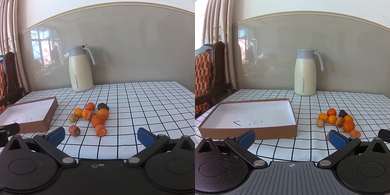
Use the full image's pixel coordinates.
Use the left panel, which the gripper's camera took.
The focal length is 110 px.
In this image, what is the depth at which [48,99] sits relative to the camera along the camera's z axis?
515 millimetres

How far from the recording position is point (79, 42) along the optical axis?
68.4 cm

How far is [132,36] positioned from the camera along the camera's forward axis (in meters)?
0.612

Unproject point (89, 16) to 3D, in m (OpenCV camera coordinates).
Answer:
(-0.056, -0.535, 0.604)

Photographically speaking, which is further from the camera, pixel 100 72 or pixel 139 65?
pixel 100 72

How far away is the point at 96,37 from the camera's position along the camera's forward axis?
65.5 cm

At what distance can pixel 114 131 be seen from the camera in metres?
0.309

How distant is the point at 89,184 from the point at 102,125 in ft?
0.892

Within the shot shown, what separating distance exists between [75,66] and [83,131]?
0.406m

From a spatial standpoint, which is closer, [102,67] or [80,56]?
[80,56]

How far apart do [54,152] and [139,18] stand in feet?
2.594

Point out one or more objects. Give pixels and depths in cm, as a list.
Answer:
- small tan fruit [73,117]: 37.4 cm
- grey lid [77,51]: 58.8 cm
- dark fruit [103,106]: 40.5 cm

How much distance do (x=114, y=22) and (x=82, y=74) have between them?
0.405m

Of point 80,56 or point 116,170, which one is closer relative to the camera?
point 116,170

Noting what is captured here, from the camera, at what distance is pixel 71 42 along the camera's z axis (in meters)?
0.691

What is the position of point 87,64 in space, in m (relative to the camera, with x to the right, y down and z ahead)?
(-0.058, -0.194, 0.637)

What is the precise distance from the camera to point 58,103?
548 millimetres

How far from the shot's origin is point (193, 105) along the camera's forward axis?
0.342 metres
